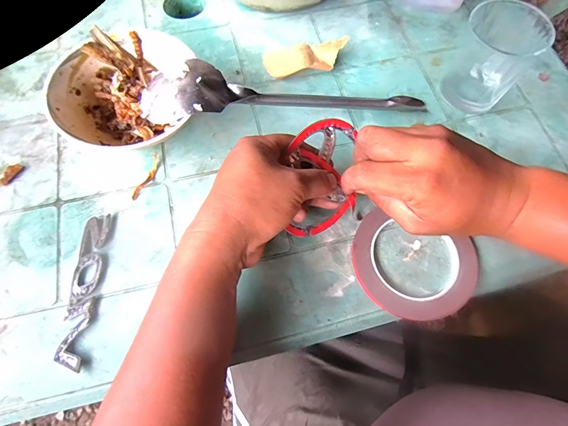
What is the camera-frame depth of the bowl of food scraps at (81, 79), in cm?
36.3
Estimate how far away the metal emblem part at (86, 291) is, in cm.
30.7
